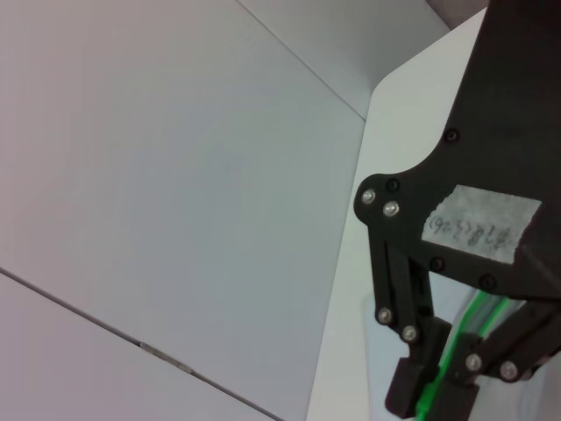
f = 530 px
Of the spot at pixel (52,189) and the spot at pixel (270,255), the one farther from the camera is the spot at pixel (270,255).
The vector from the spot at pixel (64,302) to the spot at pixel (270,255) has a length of 8 inches.
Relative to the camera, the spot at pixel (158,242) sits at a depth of 16 inches.
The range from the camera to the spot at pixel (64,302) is 14 inches.
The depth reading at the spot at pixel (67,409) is 13 inches.
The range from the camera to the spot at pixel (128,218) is 16 inches.
